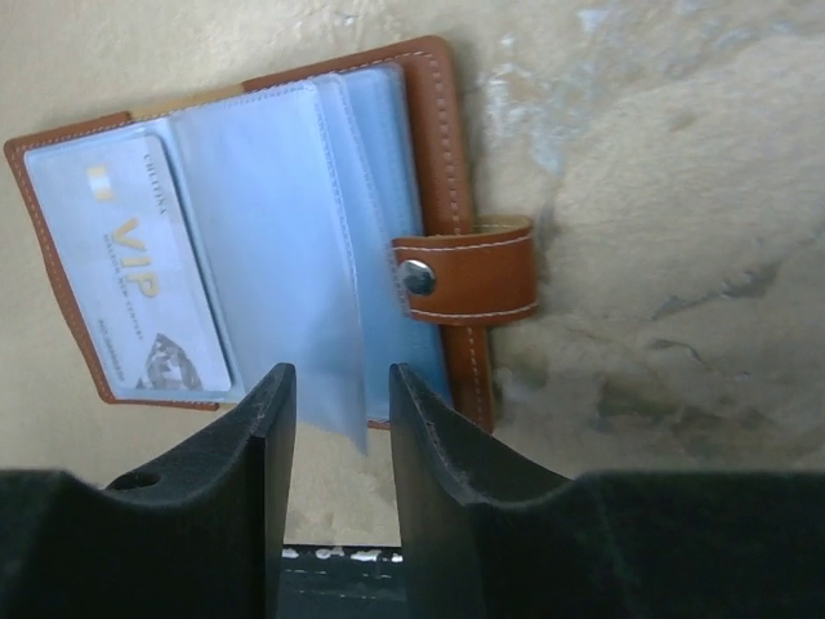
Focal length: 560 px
claw tip to the card holder at pixel (407, 190) distance (millimetres):
52
end effector to the brown wallet at pixel (480, 261) axial (millimetres):
6
the brown wallet at pixel (480, 261) left/right of gripper:
right
